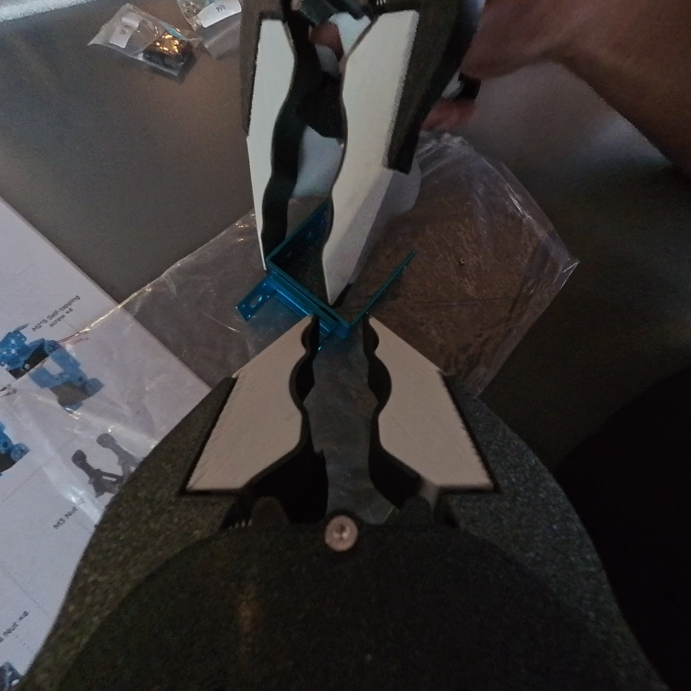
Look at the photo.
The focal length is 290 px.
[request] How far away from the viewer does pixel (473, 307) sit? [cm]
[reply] Depth: 18.3 centimetres.
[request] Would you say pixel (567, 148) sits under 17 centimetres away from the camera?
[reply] no
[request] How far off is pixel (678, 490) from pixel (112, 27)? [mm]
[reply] approx 446 millimetres
